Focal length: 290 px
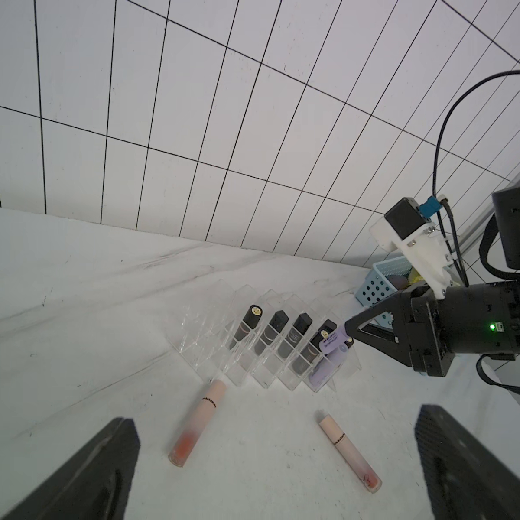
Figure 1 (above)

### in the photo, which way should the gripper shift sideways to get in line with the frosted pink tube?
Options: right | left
right

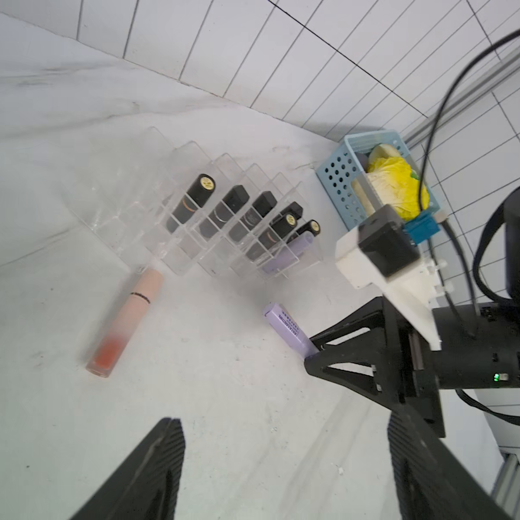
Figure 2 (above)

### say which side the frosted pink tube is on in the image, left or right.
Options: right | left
left

